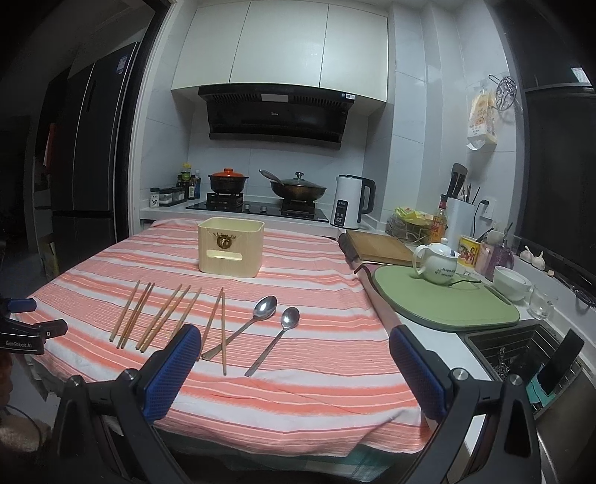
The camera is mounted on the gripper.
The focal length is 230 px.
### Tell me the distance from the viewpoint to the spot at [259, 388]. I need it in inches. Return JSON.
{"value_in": 10.6}

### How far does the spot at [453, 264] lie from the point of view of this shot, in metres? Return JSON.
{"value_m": 0.451}

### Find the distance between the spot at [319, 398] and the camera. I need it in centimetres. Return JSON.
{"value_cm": 26.3}

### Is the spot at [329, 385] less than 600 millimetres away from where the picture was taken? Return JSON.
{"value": true}

